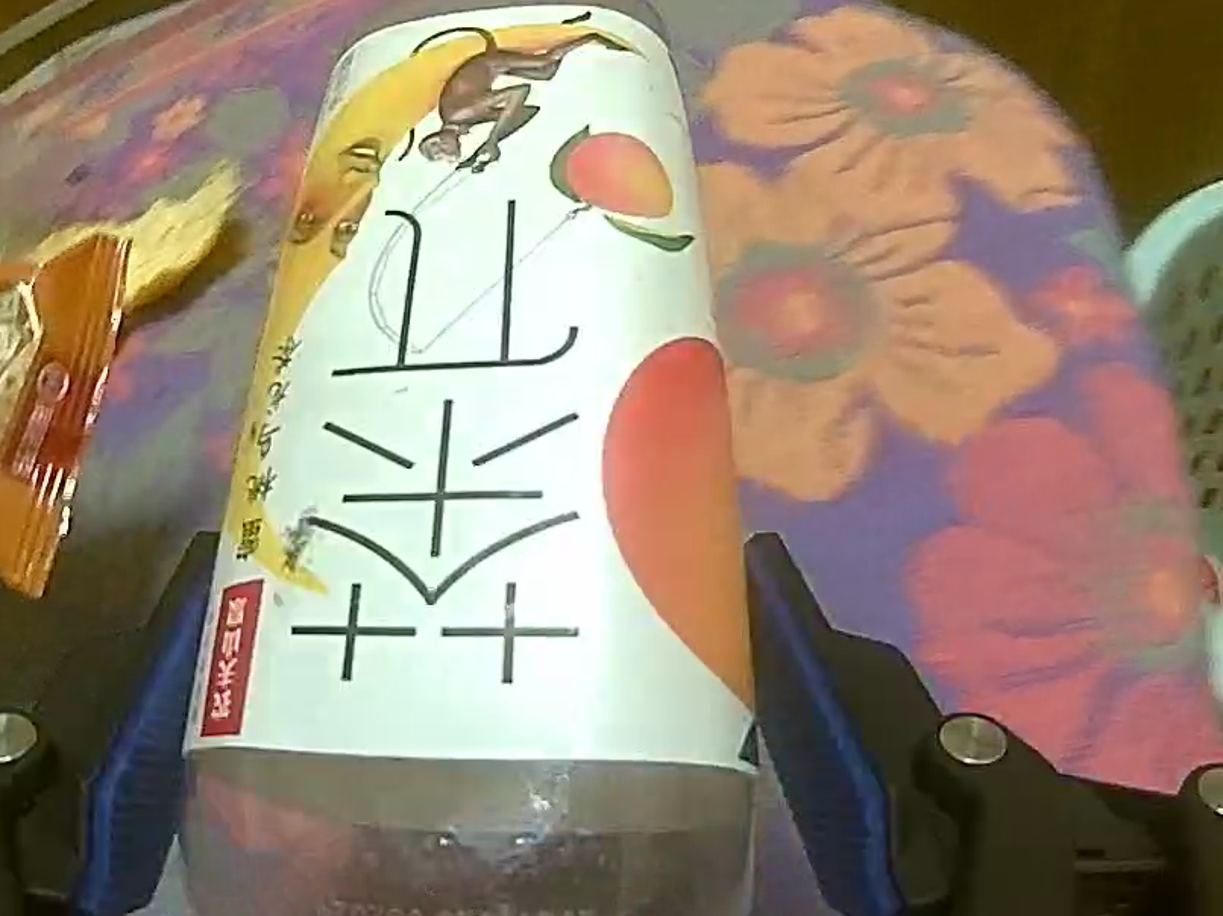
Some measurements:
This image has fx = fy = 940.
Looking from the plastic bottle near (468, 734) in the image, is the white printed label near (484, 530) up or down?
=> Up.
If the fingers spread to 13 cm, is the white printed label near (484, 530) too wide for them? Return a boolean.
=> False
